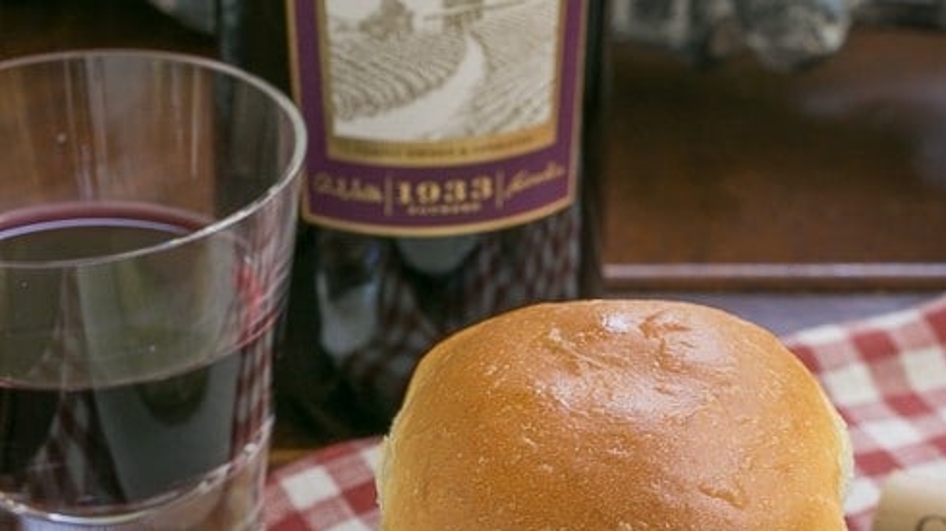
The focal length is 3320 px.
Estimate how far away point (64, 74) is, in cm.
69.9
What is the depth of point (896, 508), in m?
0.710
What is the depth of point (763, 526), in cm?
57.3
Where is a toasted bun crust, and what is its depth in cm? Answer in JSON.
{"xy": [618, 475], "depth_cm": 57.3}
